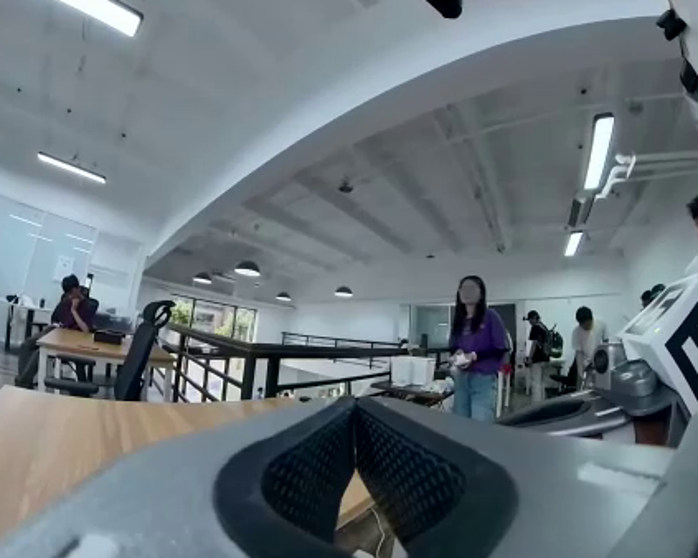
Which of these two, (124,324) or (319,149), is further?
(124,324)

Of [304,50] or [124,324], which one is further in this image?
[124,324]

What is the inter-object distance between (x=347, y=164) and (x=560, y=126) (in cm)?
288.6

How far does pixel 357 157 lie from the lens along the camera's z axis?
3.386m

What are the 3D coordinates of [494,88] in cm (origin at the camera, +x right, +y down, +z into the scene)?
(64.3, -84.8, 85.2)

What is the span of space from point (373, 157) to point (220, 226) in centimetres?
405.4

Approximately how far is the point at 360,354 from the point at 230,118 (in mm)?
3193

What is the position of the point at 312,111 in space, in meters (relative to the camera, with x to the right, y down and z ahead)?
(-0.232, -1.070, 1.407)

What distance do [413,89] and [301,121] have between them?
81.4 centimetres

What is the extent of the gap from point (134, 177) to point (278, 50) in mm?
4210

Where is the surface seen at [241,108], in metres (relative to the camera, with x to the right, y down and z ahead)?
(-1.304, -2.079, 2.548)

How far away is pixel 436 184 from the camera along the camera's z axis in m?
3.774

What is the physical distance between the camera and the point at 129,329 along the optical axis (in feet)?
8.328

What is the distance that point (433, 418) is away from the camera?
8.6cm

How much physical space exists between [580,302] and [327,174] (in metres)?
5.970

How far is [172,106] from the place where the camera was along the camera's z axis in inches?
97.42

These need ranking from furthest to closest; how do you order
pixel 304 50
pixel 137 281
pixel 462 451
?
pixel 137 281, pixel 304 50, pixel 462 451

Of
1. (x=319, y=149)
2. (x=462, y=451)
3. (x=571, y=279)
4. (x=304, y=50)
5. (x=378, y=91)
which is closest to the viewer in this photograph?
(x=462, y=451)

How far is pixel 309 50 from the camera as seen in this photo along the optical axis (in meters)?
1.819

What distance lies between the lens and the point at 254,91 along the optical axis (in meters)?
2.308

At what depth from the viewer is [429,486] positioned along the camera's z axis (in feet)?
0.212

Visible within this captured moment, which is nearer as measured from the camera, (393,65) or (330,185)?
(393,65)

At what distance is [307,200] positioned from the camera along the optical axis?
4.721 meters
